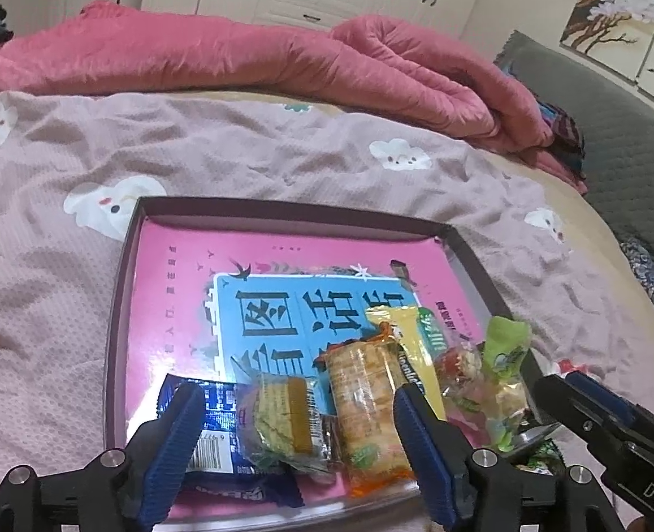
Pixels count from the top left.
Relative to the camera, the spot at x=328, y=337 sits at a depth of 235 mm.
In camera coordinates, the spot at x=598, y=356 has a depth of 331 mm.
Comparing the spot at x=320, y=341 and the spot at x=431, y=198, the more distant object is the spot at x=431, y=198.
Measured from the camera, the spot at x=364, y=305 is 266 mm away.
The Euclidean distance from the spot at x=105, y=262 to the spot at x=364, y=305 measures 192 mm.
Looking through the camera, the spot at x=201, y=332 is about 206 mm away.
